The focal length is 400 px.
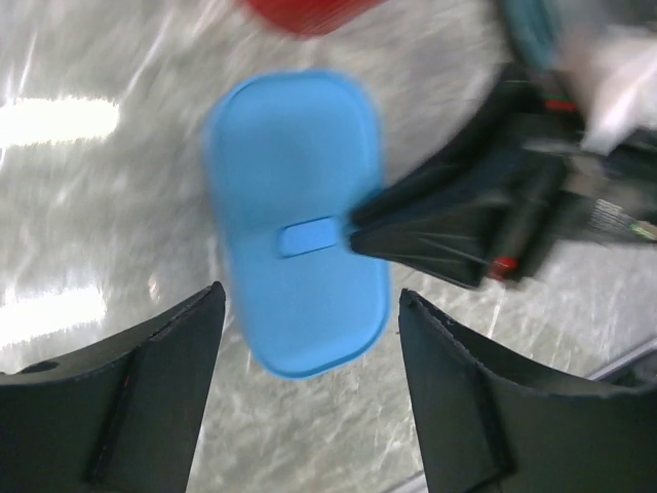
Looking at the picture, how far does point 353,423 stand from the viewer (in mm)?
362

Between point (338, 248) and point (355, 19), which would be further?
point (355, 19)

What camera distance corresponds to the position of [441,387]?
9.6 cm

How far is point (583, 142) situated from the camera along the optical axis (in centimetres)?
15.8

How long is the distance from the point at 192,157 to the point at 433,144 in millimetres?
193

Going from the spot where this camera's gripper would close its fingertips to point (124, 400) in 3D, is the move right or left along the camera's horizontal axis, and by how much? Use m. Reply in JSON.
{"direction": "left", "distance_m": 0.034}

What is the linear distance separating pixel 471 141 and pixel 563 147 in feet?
0.18

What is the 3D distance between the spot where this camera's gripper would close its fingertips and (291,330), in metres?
0.11

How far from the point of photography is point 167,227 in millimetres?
254

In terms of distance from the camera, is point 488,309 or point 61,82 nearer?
point 61,82

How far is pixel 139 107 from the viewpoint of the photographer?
0.763 feet

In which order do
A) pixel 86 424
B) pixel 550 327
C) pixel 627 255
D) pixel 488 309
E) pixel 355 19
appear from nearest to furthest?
1. pixel 86 424
2. pixel 355 19
3. pixel 488 309
4. pixel 550 327
5. pixel 627 255

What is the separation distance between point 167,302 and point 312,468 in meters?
0.20

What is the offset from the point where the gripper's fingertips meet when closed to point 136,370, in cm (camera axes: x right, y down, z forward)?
(-3.3, 0.7, -6.7)

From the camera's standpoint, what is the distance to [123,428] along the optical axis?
0.08 metres

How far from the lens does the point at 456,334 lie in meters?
0.10

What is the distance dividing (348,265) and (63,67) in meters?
0.20

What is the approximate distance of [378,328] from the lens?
0.28 metres

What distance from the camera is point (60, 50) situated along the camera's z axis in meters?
0.21

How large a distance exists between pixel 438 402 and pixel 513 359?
0.92 inches

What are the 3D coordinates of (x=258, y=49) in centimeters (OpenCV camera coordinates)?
(-4.4, -12.7, 25.5)

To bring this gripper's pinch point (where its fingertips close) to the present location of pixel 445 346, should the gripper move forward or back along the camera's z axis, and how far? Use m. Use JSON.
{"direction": "back", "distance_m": 0.057}

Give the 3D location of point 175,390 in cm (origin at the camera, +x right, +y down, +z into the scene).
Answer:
(-3.9, 3.6, 10.3)

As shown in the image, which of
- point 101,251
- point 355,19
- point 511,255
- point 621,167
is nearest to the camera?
point 621,167

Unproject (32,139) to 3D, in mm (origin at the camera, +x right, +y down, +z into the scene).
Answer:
(-159, -59, 214)

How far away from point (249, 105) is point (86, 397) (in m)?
0.18

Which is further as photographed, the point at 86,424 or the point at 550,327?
the point at 550,327
